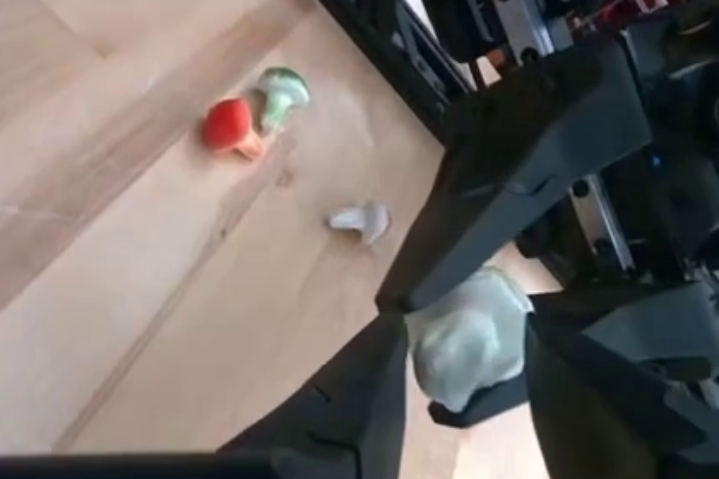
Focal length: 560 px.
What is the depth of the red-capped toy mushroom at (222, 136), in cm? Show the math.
Physical size ≈ 2.5 cm
Edges: (206, 143), (252, 124)
Size in the image = √((252 − 206)² + (143 − 124)²) = 50 px
Depth = focal length × physical size ÷ size in the image = 560 × 2.5 ÷ 50 = 28.0 cm
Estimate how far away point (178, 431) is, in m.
0.220
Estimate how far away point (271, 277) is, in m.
0.280
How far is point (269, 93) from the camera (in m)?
0.310
